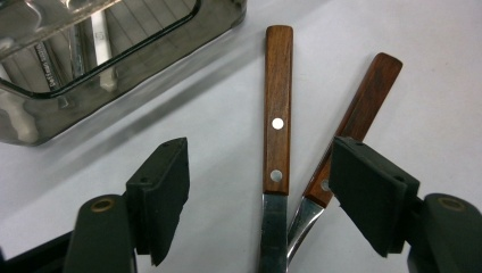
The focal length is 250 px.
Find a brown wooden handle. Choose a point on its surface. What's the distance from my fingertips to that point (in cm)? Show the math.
Where the fingertips would meet: pixel (261, 153), depth ≈ 11.4 cm
Brown wooden handle: pixel (279, 60), depth ≈ 14.1 cm
Forward = object depth - fingertip depth = 14.1 - 11.4 = 2.7 cm
Right of the fingertips ≈ 1.2 cm
Down from the fingertips ≈ -5.1 cm
Distance = √(forward² + right² + down²) = √(2.7² + 1.2² + (-5.1)²) = 5.9 cm
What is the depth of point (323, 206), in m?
0.129
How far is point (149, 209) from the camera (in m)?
0.065
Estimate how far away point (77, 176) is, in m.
0.133
